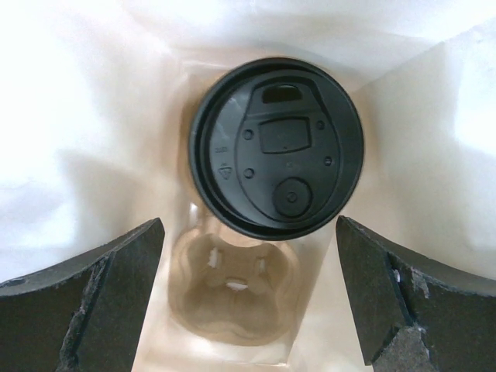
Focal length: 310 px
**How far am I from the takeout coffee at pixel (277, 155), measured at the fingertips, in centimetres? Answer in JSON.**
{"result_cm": 3.7}

